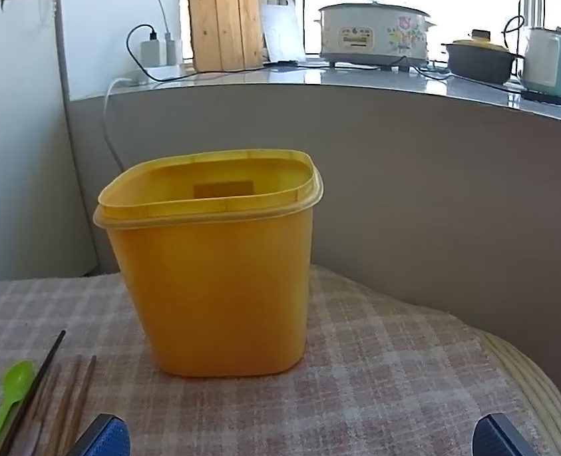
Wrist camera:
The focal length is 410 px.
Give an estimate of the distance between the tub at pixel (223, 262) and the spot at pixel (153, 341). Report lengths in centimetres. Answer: 9.3
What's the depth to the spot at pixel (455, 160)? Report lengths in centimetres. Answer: 36.1
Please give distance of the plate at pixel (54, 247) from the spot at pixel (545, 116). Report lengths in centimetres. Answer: No plate in this image
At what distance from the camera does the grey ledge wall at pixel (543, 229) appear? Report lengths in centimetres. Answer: 33.5
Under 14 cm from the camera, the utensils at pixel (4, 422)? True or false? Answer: False
